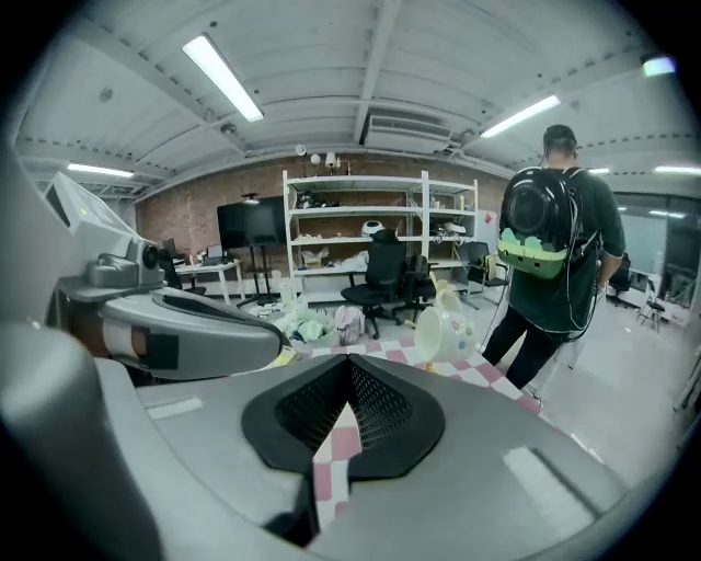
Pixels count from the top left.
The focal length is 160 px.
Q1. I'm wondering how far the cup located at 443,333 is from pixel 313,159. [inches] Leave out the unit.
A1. 95.0

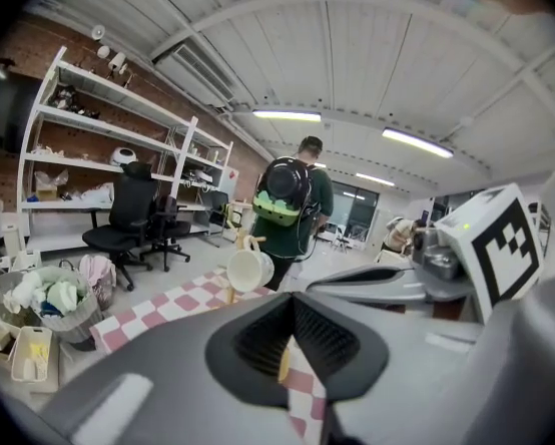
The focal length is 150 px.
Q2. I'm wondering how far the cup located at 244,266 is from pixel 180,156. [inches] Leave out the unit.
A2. 88.2

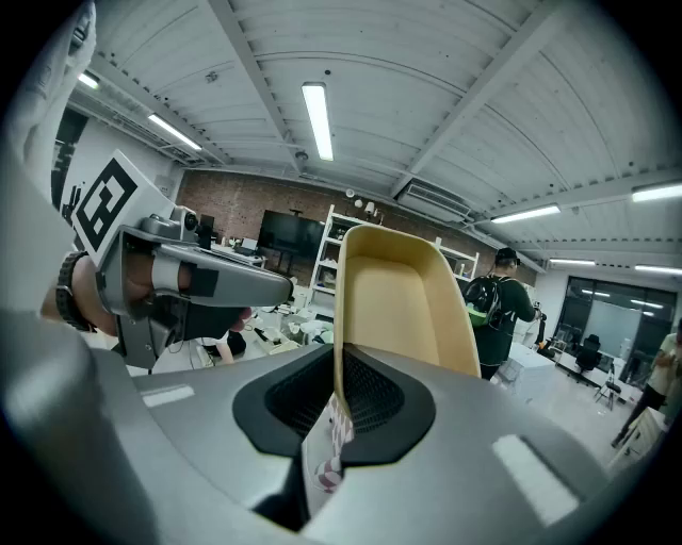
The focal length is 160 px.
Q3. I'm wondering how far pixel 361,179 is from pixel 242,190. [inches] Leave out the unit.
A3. 105.4

